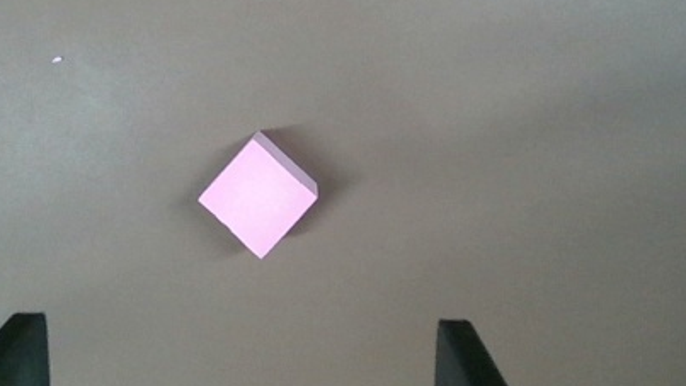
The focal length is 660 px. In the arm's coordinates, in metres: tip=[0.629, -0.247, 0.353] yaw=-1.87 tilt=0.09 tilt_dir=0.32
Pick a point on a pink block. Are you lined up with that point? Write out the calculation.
Pink block: at (262, 191)
Spot straight below the gripper: (293, 186)
Error right in the picture ≈ -0.022 m
Error up in the picture ≈ -0.004 m
Picture right, in the arm's axes = (cos(yaw), sin(yaw)) = (cos(-1.87), sin(-1.87)) = (-0.295, -0.956)
Picture up, in the arm's axes = (-sin(yaw), cos(yaw)) = (0.956, -0.295)
Move = error right × picture right + error up × picture up = -0.022 × (-0.295, -0.956) + (-0.004) × (0.956, -0.295) = (0.003, 0.022) m
Target = tip + move = (0.629, -0.247) + (0.003, 0.022) = (0.632, -0.225) m
Distance to move = √(0.003² + 0.022²) = 0.022 m
Lined up (within 0.02 m)? 0.022 ≥ 0.02, so no
